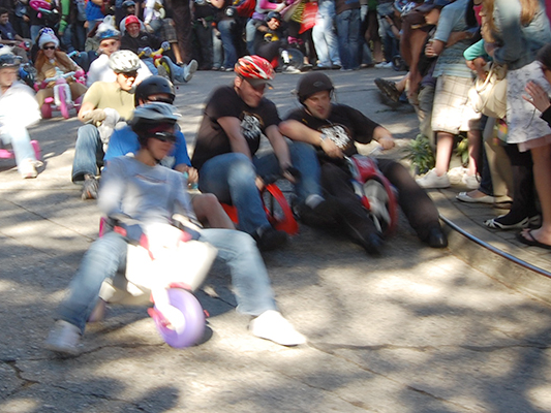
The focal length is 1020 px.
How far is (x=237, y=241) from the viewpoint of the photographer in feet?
18.9

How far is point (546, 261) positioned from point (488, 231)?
68 cm

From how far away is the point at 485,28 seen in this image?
745cm

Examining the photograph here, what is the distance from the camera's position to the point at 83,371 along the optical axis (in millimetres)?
5099

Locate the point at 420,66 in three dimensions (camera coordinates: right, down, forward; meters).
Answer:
(1.25, -1.23, 9.10)

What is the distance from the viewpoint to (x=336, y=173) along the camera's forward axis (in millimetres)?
7494

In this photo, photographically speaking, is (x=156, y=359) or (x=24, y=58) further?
(x=24, y=58)

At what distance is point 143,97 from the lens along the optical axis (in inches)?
261

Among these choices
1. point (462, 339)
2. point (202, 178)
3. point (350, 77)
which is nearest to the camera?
point (462, 339)

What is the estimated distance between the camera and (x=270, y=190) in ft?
24.3

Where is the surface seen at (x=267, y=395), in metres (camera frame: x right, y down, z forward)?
(-0.04, 0.90, 4.95)

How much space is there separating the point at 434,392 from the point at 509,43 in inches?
119

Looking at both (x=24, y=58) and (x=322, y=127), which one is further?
(x=24, y=58)

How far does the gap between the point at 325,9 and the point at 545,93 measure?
1001 centimetres

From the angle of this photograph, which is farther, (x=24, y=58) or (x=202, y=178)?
(x=24, y=58)

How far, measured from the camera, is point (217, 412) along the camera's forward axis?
4.69m

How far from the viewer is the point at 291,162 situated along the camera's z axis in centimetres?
744

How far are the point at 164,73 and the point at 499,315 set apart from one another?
34.2 ft

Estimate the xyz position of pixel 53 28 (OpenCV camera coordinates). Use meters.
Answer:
(-4.66, -3.75, 21.02)

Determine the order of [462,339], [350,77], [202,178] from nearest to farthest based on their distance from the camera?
[462,339] → [202,178] → [350,77]

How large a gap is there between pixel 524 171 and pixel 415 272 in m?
1.08

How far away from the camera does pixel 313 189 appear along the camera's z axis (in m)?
7.40

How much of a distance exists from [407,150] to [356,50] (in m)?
7.15
